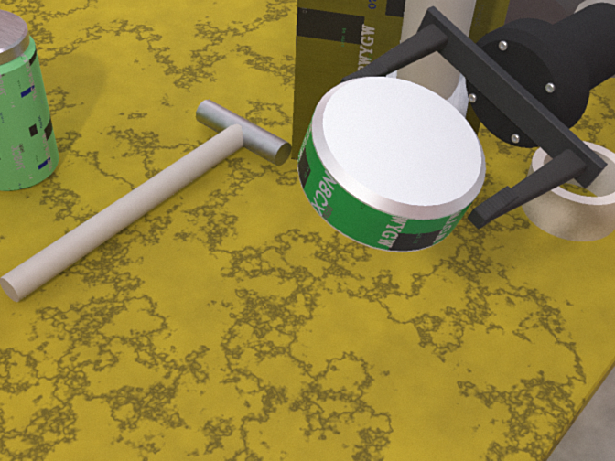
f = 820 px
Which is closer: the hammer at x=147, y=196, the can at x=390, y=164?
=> the can
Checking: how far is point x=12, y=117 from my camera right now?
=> approximately 74.0 cm
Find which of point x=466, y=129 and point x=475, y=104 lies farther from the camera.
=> point x=475, y=104
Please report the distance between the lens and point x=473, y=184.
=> approximately 37.1 cm
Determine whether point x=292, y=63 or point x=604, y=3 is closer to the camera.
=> point x=604, y=3
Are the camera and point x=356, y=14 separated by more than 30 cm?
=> yes
